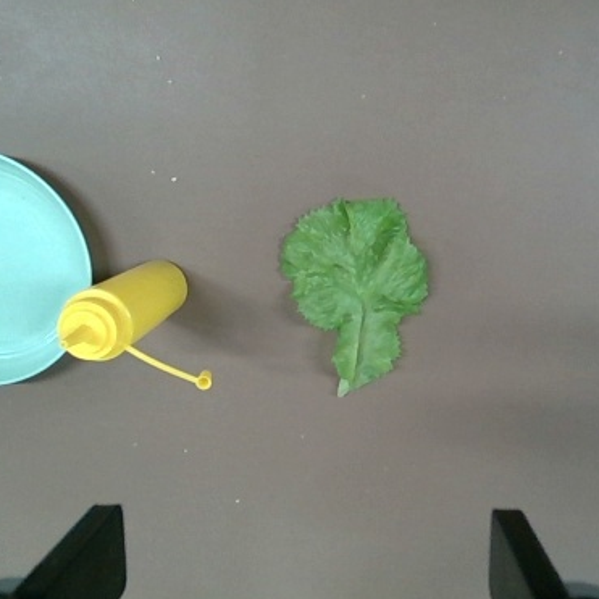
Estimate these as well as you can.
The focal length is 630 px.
Between the crinkly green lettuce leaf and the yellow squeeze bottle located at (x=108, y=317), which would max() with key set to pixel x return, the yellow squeeze bottle located at (x=108, y=317) or the crinkly green lettuce leaf? The crinkly green lettuce leaf
Seen from the camera, is the motion right or left when the hand shifts sideways from where the crinkly green lettuce leaf is to where the yellow squeeze bottle located at (x=108, y=317) is? Left
